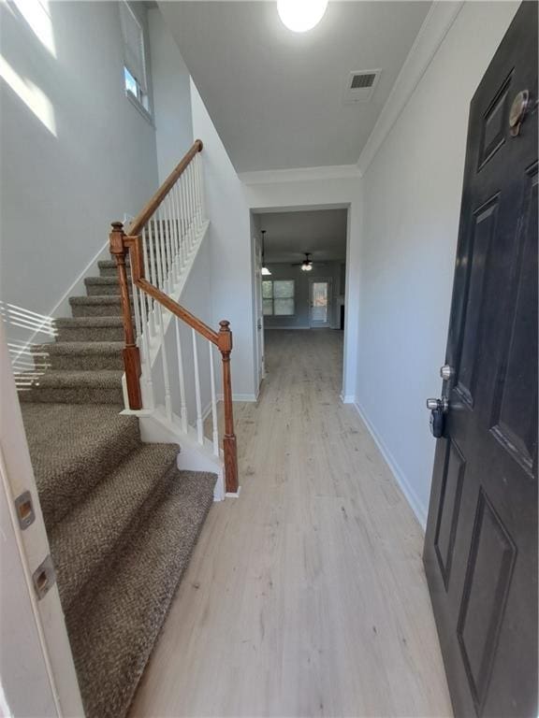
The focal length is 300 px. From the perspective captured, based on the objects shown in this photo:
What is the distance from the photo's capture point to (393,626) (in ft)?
3.95

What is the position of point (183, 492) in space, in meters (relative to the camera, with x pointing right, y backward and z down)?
(-0.51, -1.77, 0.79)

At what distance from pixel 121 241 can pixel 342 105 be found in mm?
1814

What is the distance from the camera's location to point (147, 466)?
1633mm

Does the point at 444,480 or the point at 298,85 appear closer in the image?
the point at 444,480

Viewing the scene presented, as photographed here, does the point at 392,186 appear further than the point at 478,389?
Yes

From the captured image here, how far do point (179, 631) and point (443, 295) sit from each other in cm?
191

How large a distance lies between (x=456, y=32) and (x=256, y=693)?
2777 mm

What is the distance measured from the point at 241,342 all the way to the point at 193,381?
975mm

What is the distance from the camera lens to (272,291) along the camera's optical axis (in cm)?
1110

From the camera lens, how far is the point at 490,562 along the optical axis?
755mm

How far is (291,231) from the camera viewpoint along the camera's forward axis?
576 cm

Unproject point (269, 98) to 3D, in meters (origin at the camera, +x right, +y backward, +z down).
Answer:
(0.00, -2.04, -1.78)

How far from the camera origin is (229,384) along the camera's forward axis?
1.87 metres

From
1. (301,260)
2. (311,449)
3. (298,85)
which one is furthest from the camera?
(301,260)

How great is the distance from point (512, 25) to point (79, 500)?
219cm

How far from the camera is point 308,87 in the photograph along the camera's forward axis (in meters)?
1.93

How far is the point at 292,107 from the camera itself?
2141 mm

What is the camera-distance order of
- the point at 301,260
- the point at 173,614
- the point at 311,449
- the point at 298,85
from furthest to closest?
1. the point at 301,260
2. the point at 311,449
3. the point at 298,85
4. the point at 173,614

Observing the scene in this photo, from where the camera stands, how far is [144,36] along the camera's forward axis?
170 inches

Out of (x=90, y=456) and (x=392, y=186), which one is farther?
(x=392, y=186)

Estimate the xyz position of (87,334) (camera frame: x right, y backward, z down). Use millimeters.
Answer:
(-1550, -2543, -211)

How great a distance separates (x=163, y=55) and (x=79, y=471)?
5983mm
